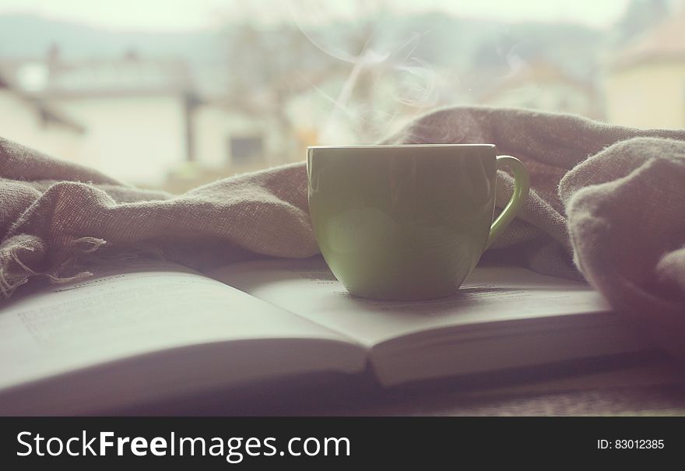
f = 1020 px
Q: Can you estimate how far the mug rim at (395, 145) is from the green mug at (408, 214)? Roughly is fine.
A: 3 centimetres
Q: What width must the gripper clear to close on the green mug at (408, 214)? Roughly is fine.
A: 10 centimetres
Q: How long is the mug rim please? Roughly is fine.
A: 9 centimetres
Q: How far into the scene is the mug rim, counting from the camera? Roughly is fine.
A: 49 centimetres
